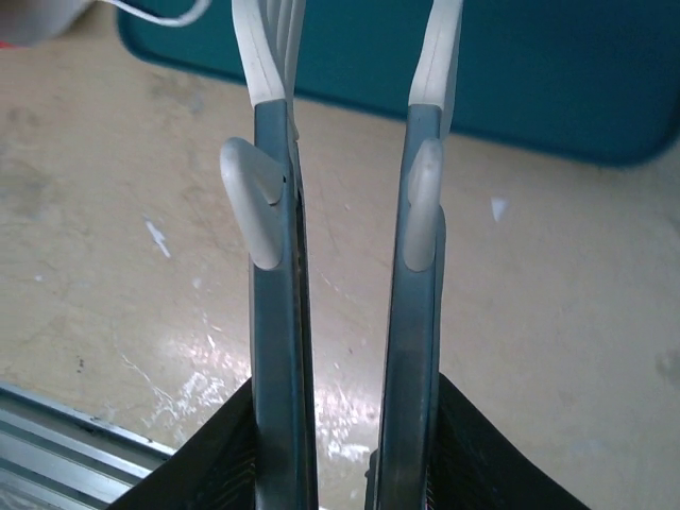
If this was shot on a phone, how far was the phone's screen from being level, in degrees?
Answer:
10
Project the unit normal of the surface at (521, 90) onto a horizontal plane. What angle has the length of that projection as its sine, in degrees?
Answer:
2
